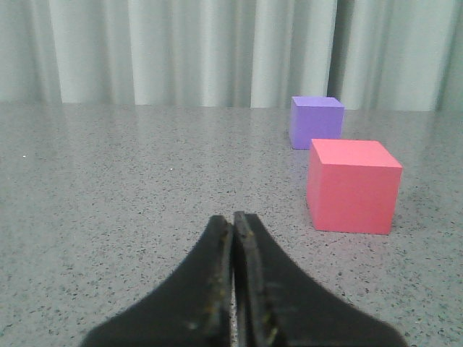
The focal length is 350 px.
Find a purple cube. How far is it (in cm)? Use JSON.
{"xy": [317, 116], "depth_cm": 45.3}
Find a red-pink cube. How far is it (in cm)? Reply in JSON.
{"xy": [354, 173], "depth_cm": 27.0}
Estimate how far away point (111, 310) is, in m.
0.209
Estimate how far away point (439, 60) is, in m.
0.655
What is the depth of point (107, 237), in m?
0.277
